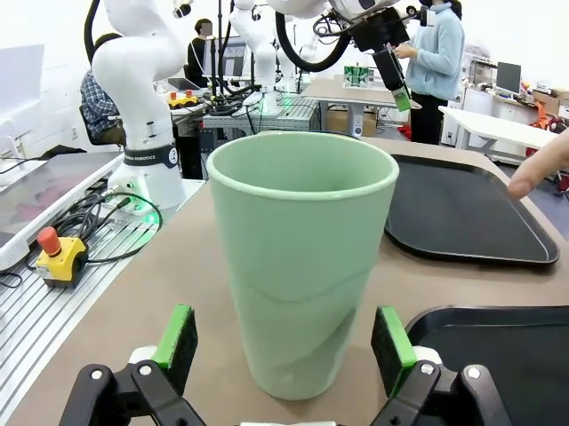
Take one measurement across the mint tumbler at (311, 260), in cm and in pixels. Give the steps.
Actual size ~ 6.9 cm
Edge pixels: (230, 276), (377, 248)
Size in the image = sqrt((377 - 230)**2 + (276 - 248)**2) = 150 px
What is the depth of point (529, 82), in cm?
346.7
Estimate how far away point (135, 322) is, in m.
0.252
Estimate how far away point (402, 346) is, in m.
0.100
